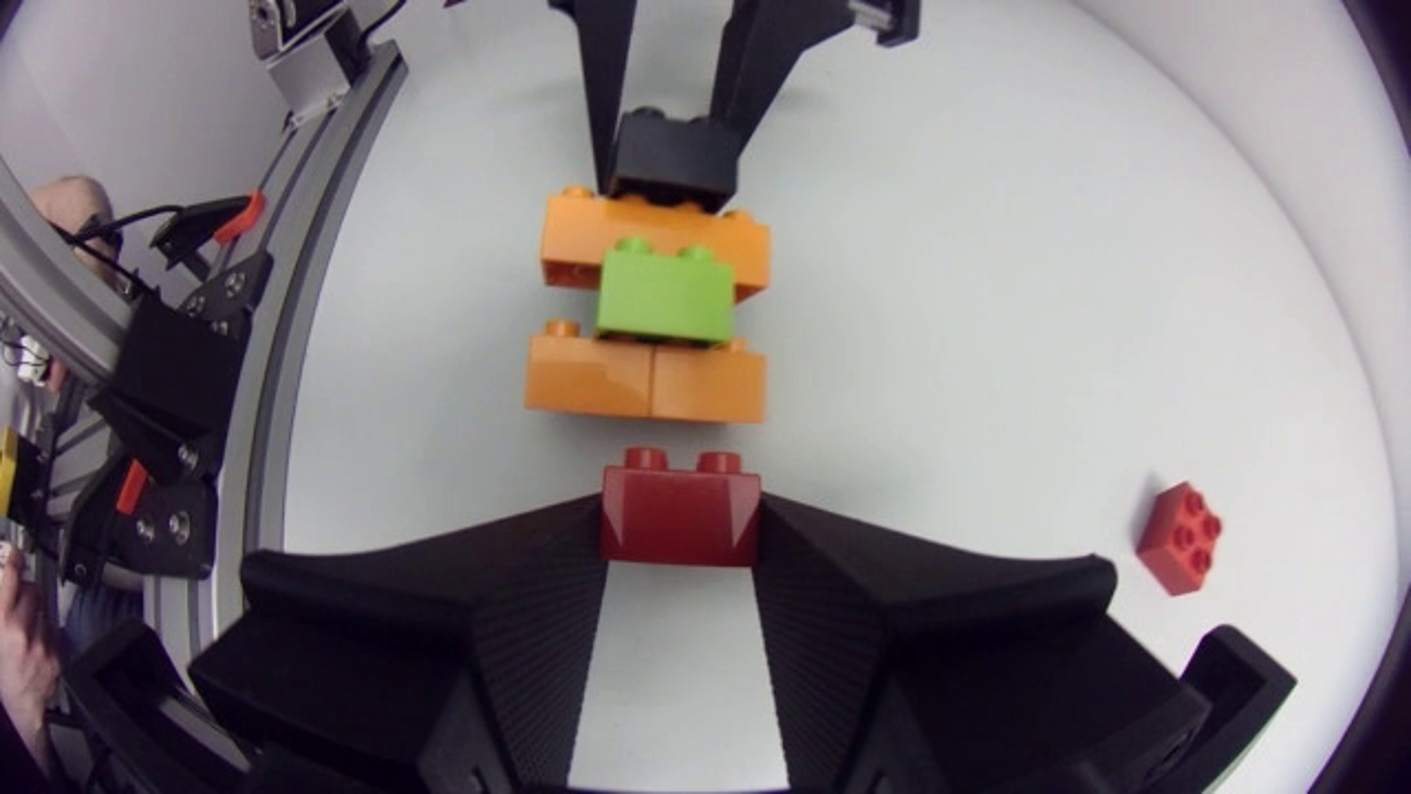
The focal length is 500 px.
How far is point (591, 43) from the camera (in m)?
0.119
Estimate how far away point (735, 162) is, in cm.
12.7
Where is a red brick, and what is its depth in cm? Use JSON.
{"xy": [682, 506], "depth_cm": 10.4}
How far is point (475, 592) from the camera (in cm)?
4.3
